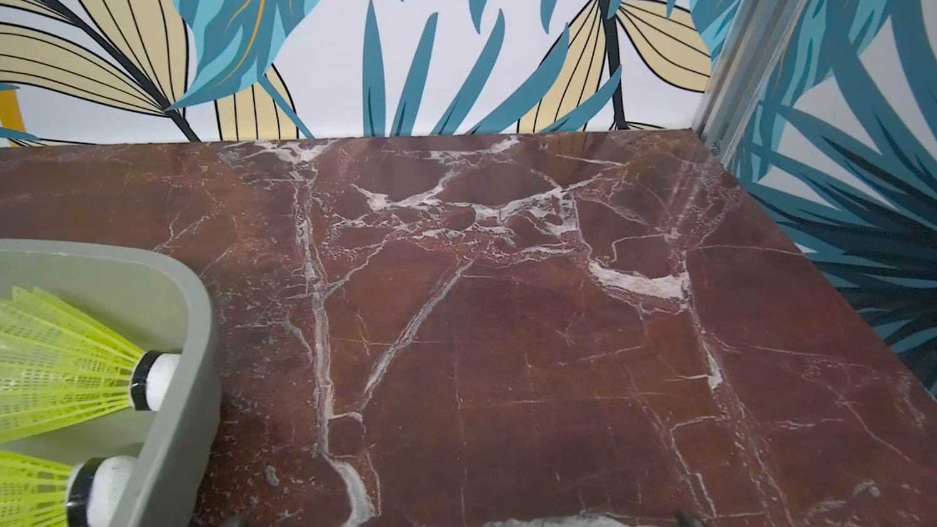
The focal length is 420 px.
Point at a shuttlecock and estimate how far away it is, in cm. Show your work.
Position in the image: (47, 371)
Edge pixels: (40, 289), (68, 425)
Size in the image = sqrt((68 - 40)**2 + (425 - 289)**2) = 139 px
Physical size ~ 5.8 cm
Depth = focal length * physical size / size in the image = 420 * 5.8 / 139 = 17.5 cm
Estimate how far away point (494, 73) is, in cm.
40.5
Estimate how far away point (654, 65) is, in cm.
41.5
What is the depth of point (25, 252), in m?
0.194
